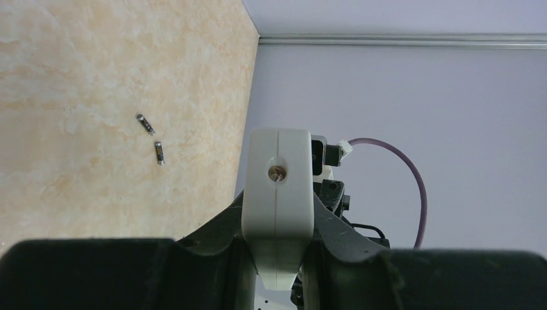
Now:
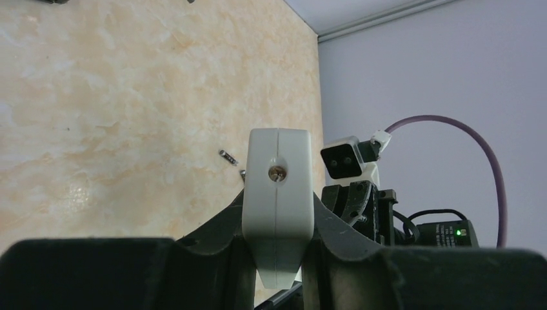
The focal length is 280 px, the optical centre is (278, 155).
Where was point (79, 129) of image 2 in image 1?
out of view
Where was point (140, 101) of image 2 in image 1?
[55, 28]
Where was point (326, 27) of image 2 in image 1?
[270, 31]
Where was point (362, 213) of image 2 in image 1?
hidden
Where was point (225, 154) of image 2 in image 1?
[143, 120]
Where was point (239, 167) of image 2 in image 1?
[155, 139]
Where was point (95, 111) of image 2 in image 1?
out of view
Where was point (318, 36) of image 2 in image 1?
[260, 37]
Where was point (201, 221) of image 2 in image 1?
[99, 184]
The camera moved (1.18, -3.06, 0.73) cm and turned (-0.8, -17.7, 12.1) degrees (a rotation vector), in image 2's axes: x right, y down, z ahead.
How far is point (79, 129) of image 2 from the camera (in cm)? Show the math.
In image 1: out of view, so can't triangulate
Depth: about 29.7 cm
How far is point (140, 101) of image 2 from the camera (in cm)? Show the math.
In image 1: (55, 28)
Lens distortion: small
Corrected for the turn = (55, 28) rotated by (0.8, 17.7, -12.1) degrees = (153, 79)
Disparity in y = 79 - 101 = -22 px
Pixels from centre = 79 - 155 = -76 px
Depth = (focal length * move down - pixels from centre * move ahead) / disparity = (280 * (-3.06) - (-76) * 0.73) / (-22) = (-856.8 - (-55.48)) / (-22) = -801.32 / (-22) = 36.4 cm
